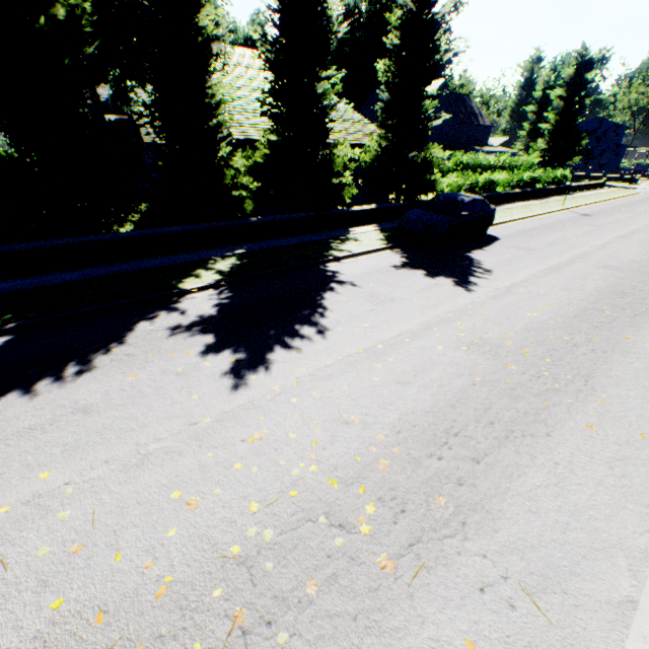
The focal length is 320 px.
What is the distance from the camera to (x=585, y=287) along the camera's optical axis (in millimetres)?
8859

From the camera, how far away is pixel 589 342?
6273 millimetres

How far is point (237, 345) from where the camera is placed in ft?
19.3

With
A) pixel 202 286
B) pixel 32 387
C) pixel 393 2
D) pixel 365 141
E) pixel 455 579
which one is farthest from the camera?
pixel 393 2

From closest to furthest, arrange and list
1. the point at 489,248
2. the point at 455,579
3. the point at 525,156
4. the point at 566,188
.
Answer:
the point at 455,579 < the point at 489,248 < the point at 525,156 < the point at 566,188

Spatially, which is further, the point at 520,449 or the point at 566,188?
the point at 566,188

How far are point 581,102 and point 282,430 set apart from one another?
202 ft

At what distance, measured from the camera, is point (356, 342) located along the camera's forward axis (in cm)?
606

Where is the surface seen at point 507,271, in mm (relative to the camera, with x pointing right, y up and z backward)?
(5601, 1629, -9930)

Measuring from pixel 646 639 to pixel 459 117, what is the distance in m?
58.3

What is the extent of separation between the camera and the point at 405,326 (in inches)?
263

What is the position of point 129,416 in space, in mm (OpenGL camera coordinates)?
(-2573, -1210, -4277)

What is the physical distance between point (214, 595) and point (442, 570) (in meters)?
1.91

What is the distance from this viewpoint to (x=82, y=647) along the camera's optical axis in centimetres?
231

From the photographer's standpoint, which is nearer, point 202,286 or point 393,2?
point 202,286

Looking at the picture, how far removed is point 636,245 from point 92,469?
18.6m

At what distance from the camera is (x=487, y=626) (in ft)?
8.13

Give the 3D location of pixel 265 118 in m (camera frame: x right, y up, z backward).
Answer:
(-2.84, 9.86, -15.51)

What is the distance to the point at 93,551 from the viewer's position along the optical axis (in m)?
2.86

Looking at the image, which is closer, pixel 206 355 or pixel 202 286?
pixel 206 355

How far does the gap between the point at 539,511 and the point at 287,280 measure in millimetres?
7133

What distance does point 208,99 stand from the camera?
35.4 ft

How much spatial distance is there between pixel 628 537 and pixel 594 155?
271 ft
